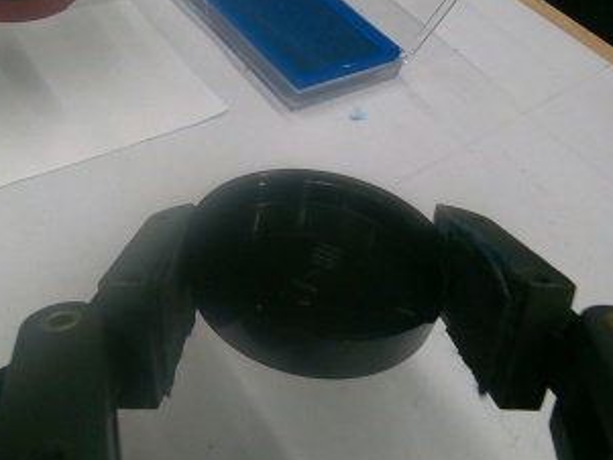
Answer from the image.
Q: Please report the distance between the lens and the black cap at 316,265. No need to be exact. Use a full sentence.
A: From the viewpoint of this photo, the black cap at 316,265 is 9 centimetres away.
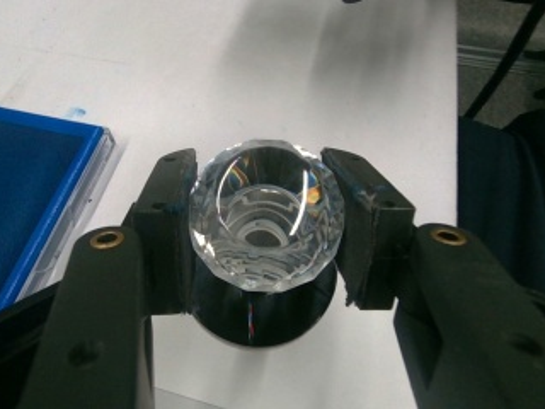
Q: Please report the distance between the lens and the crystal ball at 266,218. No need to be exact. Use a full sentence.
A: From the viewpoint of this photo, the crystal ball at 266,218 is 10 centimetres away.
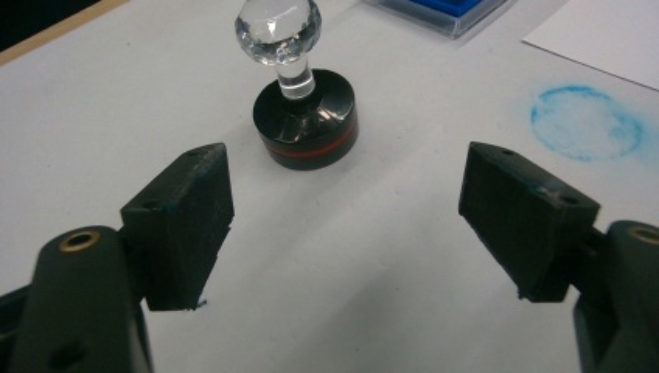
Q: Please report the distance between the lens and the stamp at 305,109. No need to be exact. Use a full sentence.
A: From the viewpoint of this photo, the stamp at 305,109 is 16 centimetres away.
